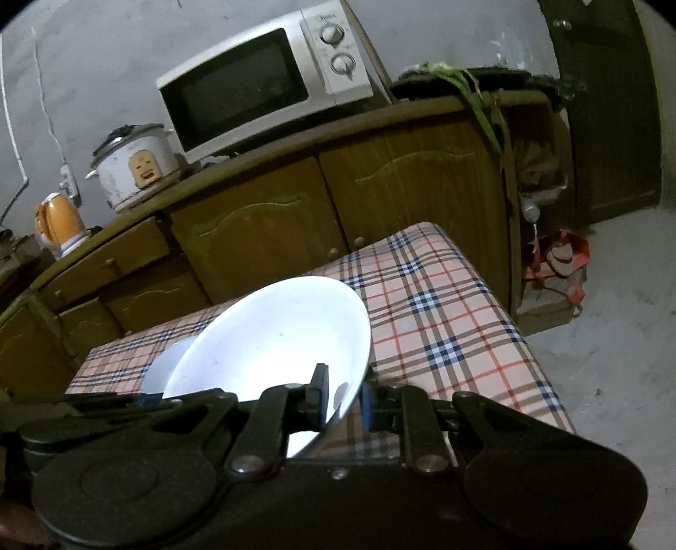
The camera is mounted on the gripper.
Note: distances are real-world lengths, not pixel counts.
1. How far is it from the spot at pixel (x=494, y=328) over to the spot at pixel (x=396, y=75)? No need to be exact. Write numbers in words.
Thirty-five inches
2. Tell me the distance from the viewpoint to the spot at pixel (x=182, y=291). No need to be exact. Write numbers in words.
Twenty-nine inches
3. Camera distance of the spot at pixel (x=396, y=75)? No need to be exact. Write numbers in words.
Thirty-three inches
